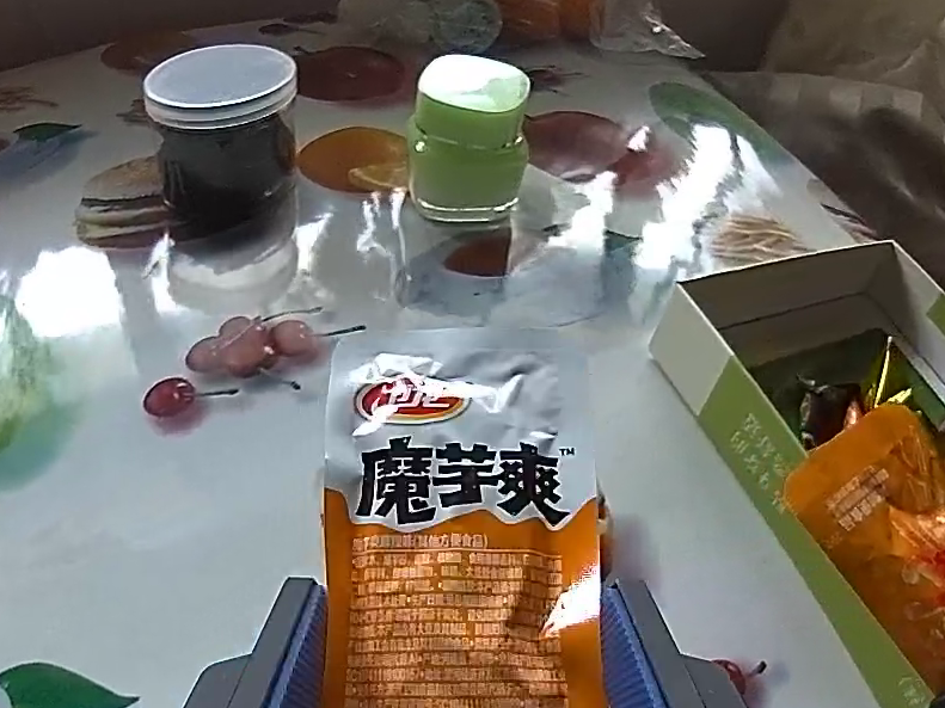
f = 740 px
With focus locked on the orange-and-silver foil snack pouch, does the dark jar located at (226, 137) sit behind the focus or in front of the focus? Answer in JSON.
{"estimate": "behind the focus"}
Suppose a light puff of air blows the dark jar located at (226, 137) slightly toward the camera's right. Do the dark jar located at (226, 137) and the orange-and-silver foil snack pouch end up further apart or closer together? Answer in JSON.
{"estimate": "closer together"}
Leave the rightmost of the two items and take the other. Which one gets taken, the small jar located at (470, 137) or the dark jar located at (226, 137)? Answer in JSON.
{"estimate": "the dark jar"}
If both were the same real size, which would look smaller in the photo: the small jar located at (470, 137) or the orange-and-silver foil snack pouch? Answer in JSON.
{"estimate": "the small jar"}
